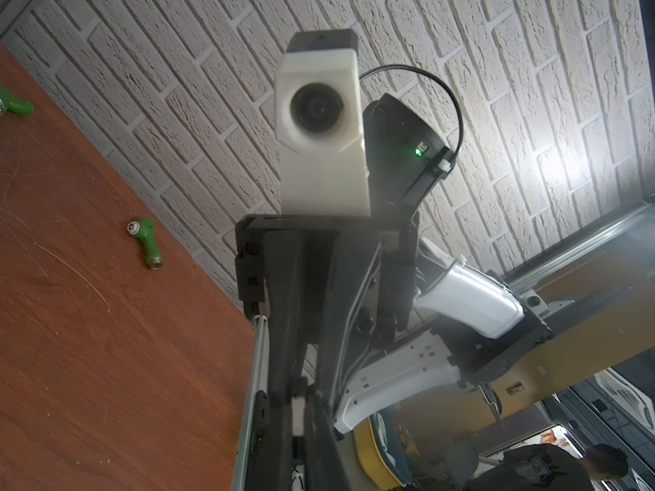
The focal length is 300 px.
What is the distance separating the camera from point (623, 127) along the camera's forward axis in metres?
0.658

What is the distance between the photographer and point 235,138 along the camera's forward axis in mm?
588

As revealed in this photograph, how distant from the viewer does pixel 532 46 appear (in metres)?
0.576

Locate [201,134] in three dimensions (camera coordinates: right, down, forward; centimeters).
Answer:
(-25.2, -20.6, 57.7)

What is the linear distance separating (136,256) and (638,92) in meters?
0.961

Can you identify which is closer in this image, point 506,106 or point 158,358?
point 158,358

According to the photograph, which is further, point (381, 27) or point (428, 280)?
point (381, 27)

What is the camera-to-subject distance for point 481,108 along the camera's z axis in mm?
610

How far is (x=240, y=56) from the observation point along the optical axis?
0.538 meters

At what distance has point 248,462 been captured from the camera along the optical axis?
45.6 centimetres

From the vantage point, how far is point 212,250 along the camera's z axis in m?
0.671

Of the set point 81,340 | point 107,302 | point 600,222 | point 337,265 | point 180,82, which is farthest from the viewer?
point 600,222

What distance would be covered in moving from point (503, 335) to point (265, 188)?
0.473 meters

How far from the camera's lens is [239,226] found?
0.142 metres

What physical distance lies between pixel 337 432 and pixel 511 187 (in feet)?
1.886

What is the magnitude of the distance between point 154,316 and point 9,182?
24.4cm

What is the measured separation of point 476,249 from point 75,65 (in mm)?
886

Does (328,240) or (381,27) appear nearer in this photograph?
(328,240)

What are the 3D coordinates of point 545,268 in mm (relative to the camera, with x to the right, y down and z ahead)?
(495, 49, 746)

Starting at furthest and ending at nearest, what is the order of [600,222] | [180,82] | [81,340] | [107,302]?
[600,222] → [180,82] → [107,302] → [81,340]

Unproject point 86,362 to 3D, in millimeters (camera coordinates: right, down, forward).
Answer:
(-274, 124, 319)

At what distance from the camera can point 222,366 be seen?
0.526 metres

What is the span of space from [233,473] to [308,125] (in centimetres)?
46.5
